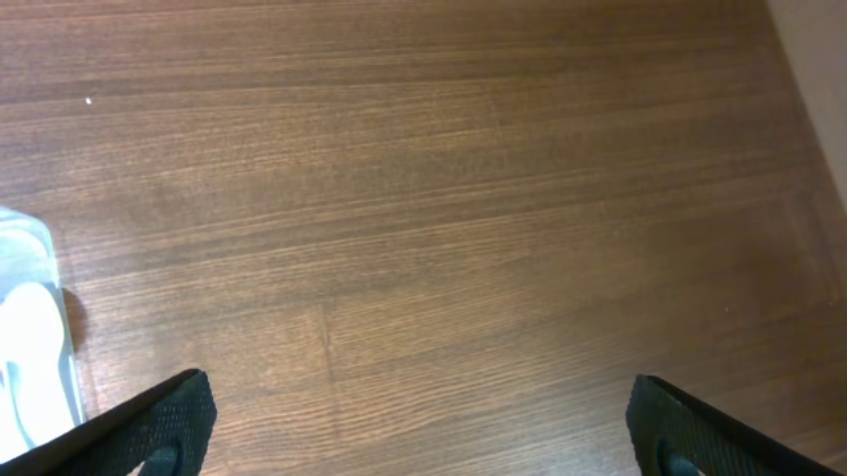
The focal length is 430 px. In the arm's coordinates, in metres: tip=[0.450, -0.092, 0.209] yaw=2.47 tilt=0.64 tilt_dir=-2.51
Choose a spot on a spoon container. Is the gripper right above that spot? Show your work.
Spoon container: at (27, 345)
Spot straight below the gripper: (359, 341)
Offset right in the picture ≈ -0.206 m
Offset up in the picture ≈ -0.003 m
Picture right, in the arm's axes = (cos(yaw), sin(yaw)) = (cos(2.47), sin(2.47)) = (-0.783, 0.622)
Picture up, in the arm's axes = (-sin(yaw), cos(yaw)) = (-0.622, -0.783)
Move = offset right · picture right + offset up · picture up = -0.206 · (-0.783, 0.622) + (-0.003) · (-0.622, -0.783) = (0.163, -0.126) m
New position = tip + move = (0.450, -0.092) + (0.163, -0.126) = (0.613, -0.218) m
Distance to move = √(0.163² + (-0.126)²) = 0.206 m
Lined up (within 0.02 m)? 0.206 ≥ 0.02, so no
